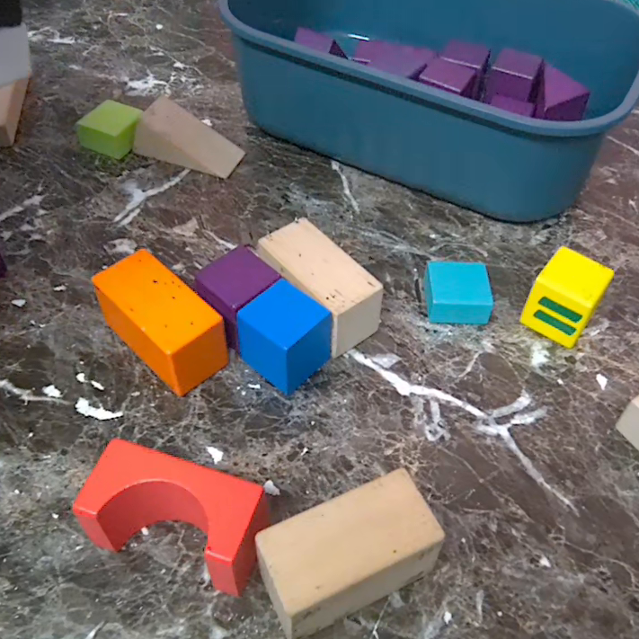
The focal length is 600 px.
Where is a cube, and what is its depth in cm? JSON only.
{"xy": [281, 323], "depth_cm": 26.1}
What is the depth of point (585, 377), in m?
0.289
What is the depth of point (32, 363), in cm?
28.0
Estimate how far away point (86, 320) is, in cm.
29.7
